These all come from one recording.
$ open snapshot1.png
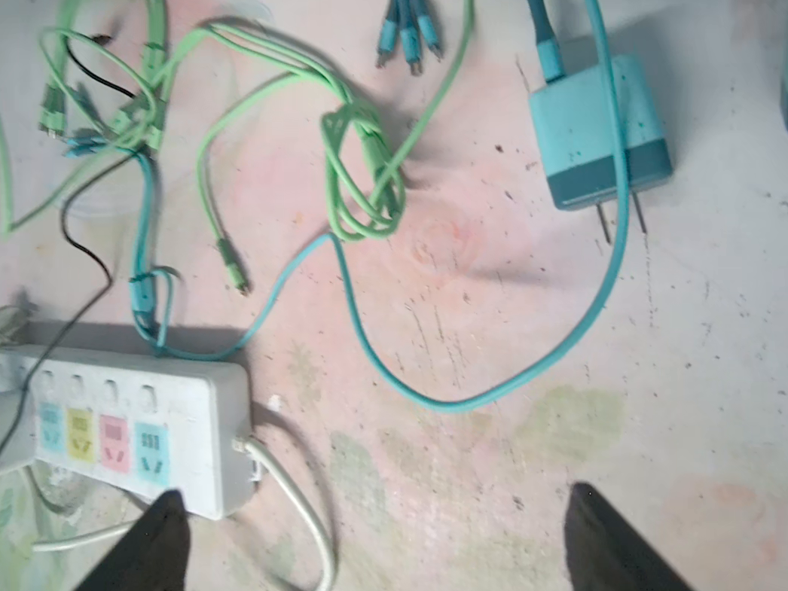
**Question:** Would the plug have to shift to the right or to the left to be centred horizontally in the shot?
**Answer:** left

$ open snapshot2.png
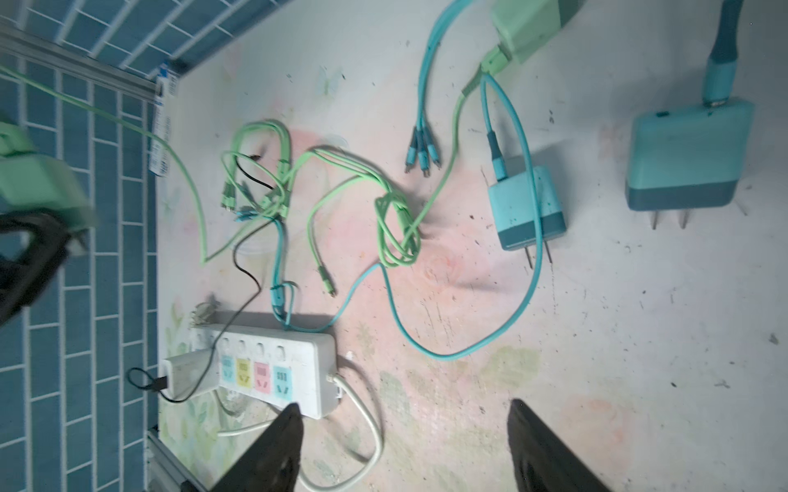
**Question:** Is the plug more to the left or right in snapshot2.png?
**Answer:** right

